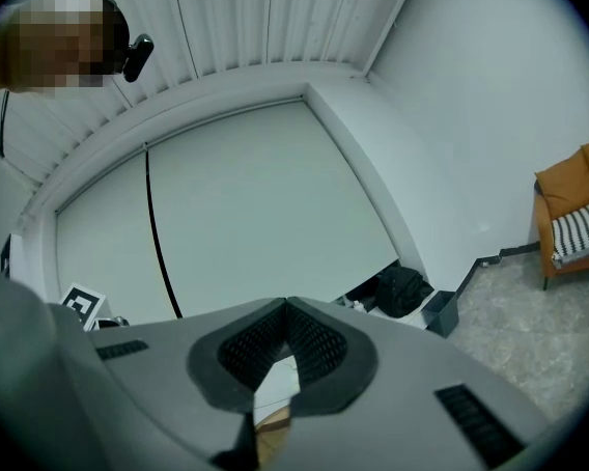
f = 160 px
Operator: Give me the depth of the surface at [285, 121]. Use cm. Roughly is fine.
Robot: 131
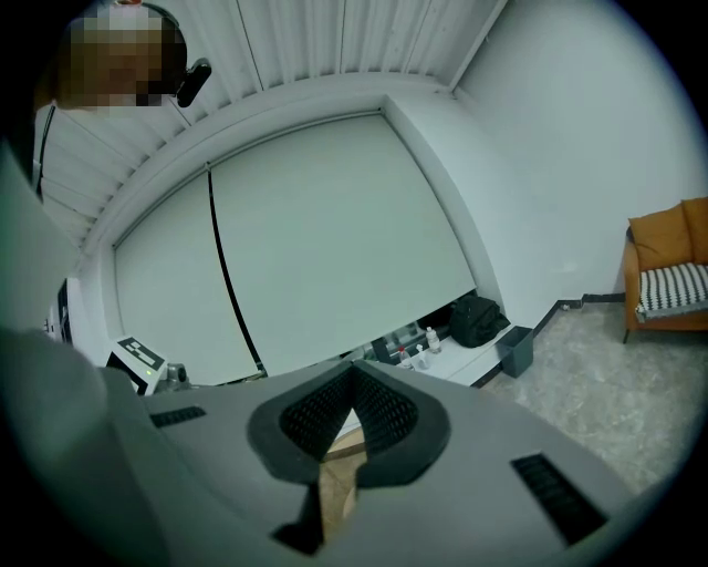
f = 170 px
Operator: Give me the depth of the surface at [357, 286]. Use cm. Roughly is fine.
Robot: 112
